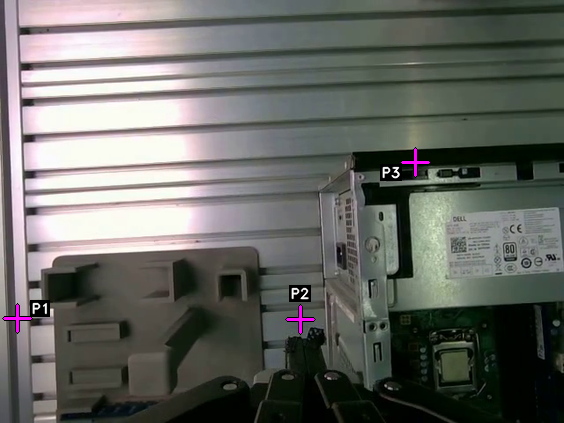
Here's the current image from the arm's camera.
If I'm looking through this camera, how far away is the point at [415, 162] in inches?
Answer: 8.5
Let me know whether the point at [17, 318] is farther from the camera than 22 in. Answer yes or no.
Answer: No.
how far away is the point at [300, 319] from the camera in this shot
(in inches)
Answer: 14.9
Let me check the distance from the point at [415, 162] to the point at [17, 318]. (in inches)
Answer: 16.8
